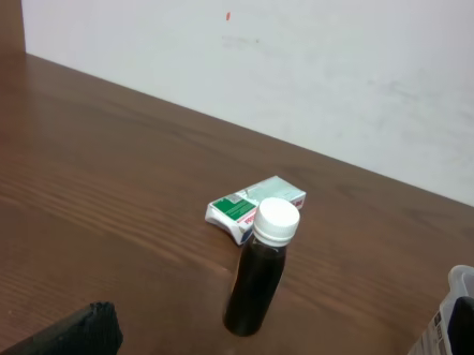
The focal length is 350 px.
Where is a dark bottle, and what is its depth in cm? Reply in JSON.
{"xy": [277, 218], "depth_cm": 23.0}
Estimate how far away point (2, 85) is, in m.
0.510
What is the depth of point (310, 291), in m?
0.339
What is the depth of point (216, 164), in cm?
49.0
